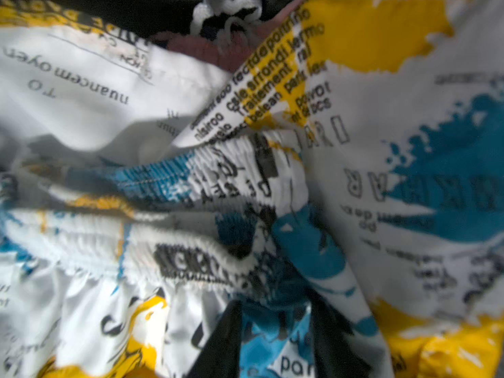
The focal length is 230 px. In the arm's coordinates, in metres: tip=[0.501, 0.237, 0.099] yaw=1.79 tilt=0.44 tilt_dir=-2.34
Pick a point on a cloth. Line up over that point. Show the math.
Cloth: pixel (92, 304)
Going straight down, the gripper lands at: (271, 312)
Gap right in the image ≈ -0.083 m
Gap up in the image ≈ -0.004 m
Image right, in the arm's axes = (cos(yaw), sin(yaw)) = (cos(1.79), sin(1.79)) = (-0.217, 0.976)
Image up, in the arm's axes = (-sin(yaw), cos(yaw)) = (-0.976, -0.217)
Move = gap right × image right + gap up × image up = -0.083 × (-0.217, 0.976) + (-0.004) × (-0.976, -0.217) = (0.022, -0.080) m
New position = tip + move = (0.501, 0.237) + (0.022, -0.080) = (0.523, 0.157) m
Distance to move = √(0.022² + (-0.080)²) = 0.083 m
Lined up to begin with (within 0.02 m)? 0.083 ≥ 0.02, so no
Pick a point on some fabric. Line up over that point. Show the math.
Fabric: pixel (421, 50)
Going straight down, the gripper lands at: (271, 312)
Gap right in the image ≈ 0.045 m
Gap up in the image ≈ 0.085 m
Image right, in the arm's axes = (cos(yaw), sin(yaw)) = (cos(1.79), sin(1.79)) = (-0.217, 0.976)
Image up, in the arm's axes = (-sin(yaw), cos(yaw)) = (-0.976, -0.217)
Move = gap right × image right + gap up × image up = 0.045 × (-0.217, 0.976) + 0.085 × (-0.976, -0.217) = (-0.093, 0.025) m
New position = tip + move = (0.501, 0.237) + (-0.093, 0.025) = (0.408, 0.262) m
Distance to move = √((-0.093)² + 0.025²) = 0.096 m
Lined up to begin with (within 0.02 m)? 0.096 ≥ 0.02, so no
